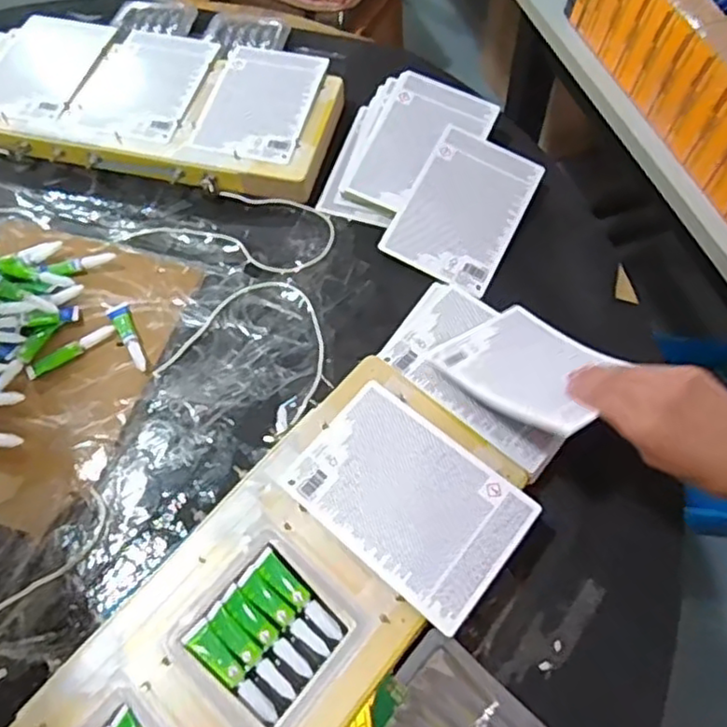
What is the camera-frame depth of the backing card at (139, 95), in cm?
77.3
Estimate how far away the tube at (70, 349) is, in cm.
60.9
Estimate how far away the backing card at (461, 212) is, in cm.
68.9
